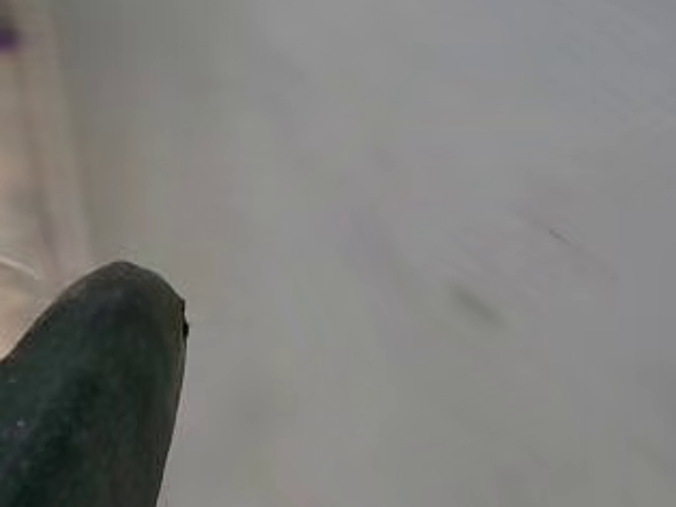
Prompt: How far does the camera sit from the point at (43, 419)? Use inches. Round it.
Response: 3

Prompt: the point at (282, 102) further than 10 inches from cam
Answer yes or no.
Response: yes

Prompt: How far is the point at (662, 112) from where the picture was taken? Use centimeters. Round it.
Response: 22

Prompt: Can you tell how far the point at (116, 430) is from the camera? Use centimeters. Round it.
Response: 8

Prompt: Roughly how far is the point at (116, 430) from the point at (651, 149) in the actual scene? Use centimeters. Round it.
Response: 18

